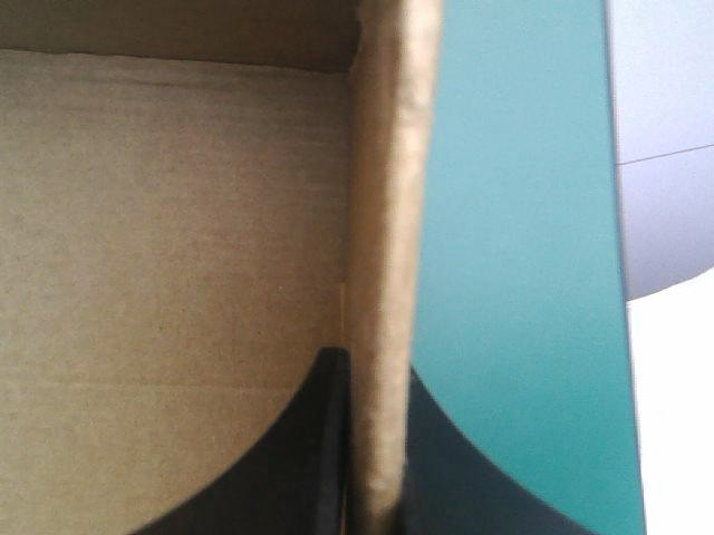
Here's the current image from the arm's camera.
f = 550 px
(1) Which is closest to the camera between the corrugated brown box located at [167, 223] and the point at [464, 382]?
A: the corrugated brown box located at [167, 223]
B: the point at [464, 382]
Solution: A
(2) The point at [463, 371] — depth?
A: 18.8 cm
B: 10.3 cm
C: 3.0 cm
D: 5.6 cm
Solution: A
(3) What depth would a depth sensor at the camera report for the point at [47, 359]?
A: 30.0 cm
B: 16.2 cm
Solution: B
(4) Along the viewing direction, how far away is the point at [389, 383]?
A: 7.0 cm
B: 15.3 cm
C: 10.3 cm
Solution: A
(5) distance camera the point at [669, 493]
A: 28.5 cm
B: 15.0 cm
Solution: A
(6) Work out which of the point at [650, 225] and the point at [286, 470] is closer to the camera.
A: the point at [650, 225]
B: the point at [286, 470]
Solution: B
